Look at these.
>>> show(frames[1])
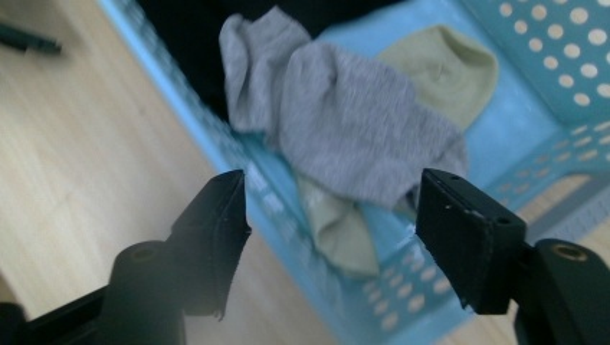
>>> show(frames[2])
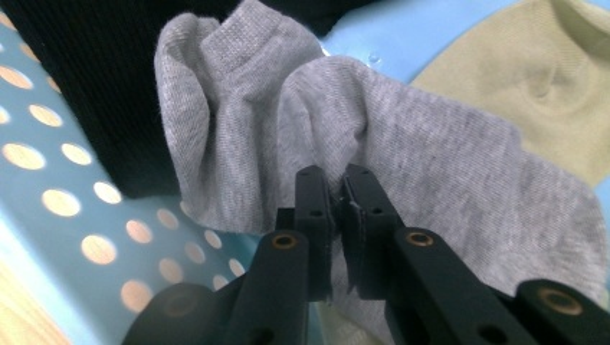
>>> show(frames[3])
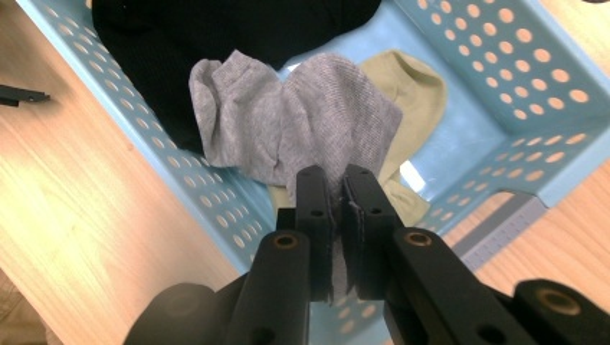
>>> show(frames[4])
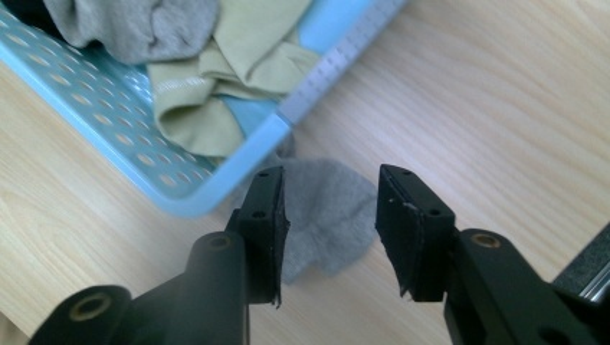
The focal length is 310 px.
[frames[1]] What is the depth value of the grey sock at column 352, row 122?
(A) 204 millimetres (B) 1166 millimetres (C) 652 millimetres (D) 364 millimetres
A
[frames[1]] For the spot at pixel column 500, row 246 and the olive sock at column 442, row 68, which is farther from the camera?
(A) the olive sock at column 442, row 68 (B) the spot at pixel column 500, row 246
A
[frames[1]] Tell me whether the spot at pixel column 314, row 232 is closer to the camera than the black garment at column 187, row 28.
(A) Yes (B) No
A
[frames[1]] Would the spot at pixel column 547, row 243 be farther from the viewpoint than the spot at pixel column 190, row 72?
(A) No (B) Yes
A
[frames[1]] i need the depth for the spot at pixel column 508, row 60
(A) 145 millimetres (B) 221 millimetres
B
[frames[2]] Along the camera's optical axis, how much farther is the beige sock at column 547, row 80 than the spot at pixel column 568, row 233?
28 millimetres
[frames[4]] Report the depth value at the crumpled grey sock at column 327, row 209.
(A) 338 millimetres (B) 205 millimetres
B
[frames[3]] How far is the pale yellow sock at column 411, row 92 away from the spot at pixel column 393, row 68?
23 millimetres
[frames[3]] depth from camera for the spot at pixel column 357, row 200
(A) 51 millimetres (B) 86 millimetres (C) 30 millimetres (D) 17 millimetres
B
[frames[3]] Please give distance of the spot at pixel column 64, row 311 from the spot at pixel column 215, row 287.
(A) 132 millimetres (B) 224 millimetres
A
